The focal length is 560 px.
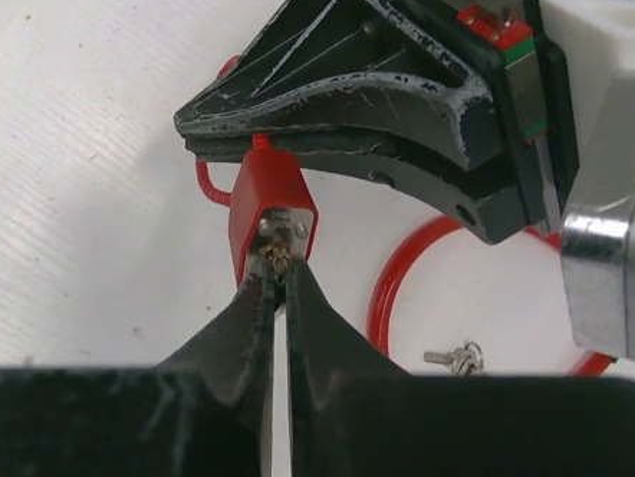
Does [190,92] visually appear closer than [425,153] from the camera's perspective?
No

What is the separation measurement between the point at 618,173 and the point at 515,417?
0.065 metres

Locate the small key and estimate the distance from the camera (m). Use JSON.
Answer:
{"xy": [280, 260], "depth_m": 0.144}

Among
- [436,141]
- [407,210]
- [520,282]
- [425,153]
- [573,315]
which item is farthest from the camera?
[520,282]

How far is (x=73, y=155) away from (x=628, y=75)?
27.3cm

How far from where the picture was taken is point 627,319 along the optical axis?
0.094m

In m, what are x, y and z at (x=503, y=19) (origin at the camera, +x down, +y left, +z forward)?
(-0.046, -0.039, 0.117)

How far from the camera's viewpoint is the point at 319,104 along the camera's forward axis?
161mm

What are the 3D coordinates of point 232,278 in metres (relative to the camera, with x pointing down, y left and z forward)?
(0.023, 0.052, 0.335)

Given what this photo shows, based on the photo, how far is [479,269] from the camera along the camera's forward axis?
404 millimetres

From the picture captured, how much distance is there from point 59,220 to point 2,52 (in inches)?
3.68

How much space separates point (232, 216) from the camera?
0.552ft

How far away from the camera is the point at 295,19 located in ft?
0.617

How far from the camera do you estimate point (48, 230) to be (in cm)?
29.4

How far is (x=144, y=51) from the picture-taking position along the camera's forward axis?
1.006 feet

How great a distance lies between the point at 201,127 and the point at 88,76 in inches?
5.64

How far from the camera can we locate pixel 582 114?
0.403ft

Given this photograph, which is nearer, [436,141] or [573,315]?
[573,315]
